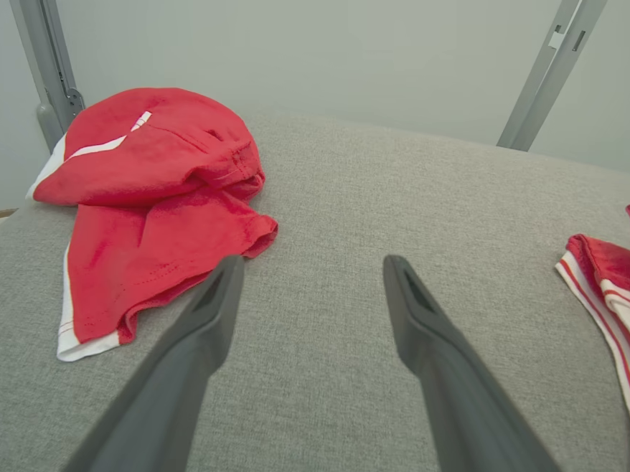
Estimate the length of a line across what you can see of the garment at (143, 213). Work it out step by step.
Physical size ~ 13.7 cm
Edge pixels: (73, 232), (263, 183)
Size in pixels = sqrt((263 - 73)**2 + (232 - 183)**2) = 196 px
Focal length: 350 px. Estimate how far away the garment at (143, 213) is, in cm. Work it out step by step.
Distance from the camera = focal length * physical size / size in pixels = 350 * 13.7 / 196 = 24.5 cm
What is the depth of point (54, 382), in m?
0.175
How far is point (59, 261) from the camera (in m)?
0.231
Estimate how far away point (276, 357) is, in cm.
19.3
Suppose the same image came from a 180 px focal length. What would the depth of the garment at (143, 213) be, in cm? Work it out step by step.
Distance from the camera = focal length * physical size / size in pixels = 180 * 13.7 / 196 = 12.6 cm
